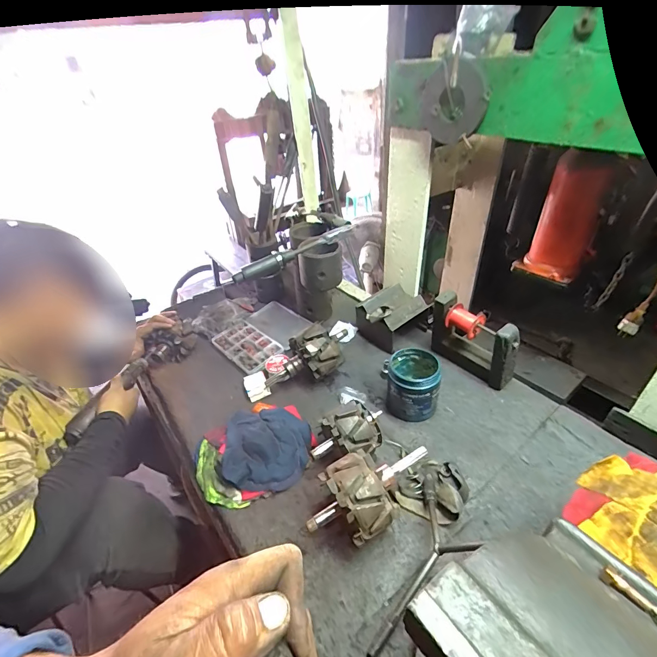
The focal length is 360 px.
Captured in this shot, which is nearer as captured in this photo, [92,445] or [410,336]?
[92,445]

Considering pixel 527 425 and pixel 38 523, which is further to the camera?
pixel 527 425

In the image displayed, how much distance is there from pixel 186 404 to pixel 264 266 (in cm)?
34.5

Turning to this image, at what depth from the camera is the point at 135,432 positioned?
3.908ft

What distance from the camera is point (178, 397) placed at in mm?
790

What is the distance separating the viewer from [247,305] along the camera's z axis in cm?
103.4

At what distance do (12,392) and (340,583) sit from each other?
1.858ft

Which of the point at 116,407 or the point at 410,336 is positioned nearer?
the point at 116,407

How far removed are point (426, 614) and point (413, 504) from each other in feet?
1.159

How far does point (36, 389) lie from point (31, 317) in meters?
0.133

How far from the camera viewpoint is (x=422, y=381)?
616 millimetres

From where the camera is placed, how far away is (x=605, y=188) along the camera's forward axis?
2.311ft

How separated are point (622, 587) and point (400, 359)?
0.435 meters

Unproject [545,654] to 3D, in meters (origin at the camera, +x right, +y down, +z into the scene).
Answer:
(0.121, 0.181, 0.203)

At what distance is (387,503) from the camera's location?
0.470 m

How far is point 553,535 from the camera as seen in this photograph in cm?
32.8

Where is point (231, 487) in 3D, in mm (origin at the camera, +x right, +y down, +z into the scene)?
(-153, 252, 577)

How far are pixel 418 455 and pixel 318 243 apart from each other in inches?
17.24

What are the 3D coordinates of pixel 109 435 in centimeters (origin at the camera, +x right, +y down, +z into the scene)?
(-37.4, 18.2, 62.1)

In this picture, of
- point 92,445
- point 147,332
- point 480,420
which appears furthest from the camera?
point 147,332

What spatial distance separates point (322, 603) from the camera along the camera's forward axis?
0.453m

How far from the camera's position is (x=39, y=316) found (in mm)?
673

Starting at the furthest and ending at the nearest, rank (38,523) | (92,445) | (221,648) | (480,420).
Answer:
(480,420) → (92,445) → (38,523) → (221,648)
